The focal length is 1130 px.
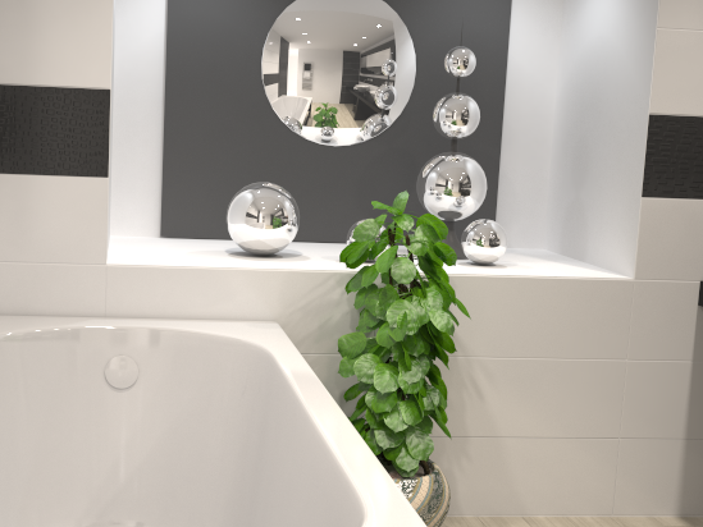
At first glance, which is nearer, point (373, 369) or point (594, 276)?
point (373, 369)

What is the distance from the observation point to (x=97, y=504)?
11.4ft

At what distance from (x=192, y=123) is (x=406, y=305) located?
1.41 meters

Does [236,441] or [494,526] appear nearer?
[236,441]

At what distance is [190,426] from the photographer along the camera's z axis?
3479 millimetres

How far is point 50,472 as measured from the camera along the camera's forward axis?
3.39m

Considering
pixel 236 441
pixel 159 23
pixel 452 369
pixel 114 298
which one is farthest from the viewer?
pixel 159 23

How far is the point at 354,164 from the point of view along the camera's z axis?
4.55 meters

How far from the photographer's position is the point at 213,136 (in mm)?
4427

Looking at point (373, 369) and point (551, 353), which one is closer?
point (373, 369)

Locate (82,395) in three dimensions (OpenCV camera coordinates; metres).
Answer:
(-0.83, 0.41, 3.46)

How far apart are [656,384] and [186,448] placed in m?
1.66

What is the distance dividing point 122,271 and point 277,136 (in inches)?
43.6

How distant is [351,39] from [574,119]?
3.03ft

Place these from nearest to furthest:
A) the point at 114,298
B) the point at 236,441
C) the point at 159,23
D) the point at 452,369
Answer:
1. the point at 236,441
2. the point at 114,298
3. the point at 452,369
4. the point at 159,23

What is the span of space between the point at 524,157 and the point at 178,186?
55.7 inches

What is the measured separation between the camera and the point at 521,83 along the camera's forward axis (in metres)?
4.67

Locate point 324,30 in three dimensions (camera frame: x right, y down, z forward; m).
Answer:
(-0.11, -0.90, 4.42)

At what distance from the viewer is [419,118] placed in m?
4.58

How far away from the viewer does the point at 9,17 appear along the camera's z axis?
344 cm

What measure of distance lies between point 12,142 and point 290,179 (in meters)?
1.30

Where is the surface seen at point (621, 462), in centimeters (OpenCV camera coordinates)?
(94, 70, 405)

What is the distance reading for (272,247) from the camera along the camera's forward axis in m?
3.95
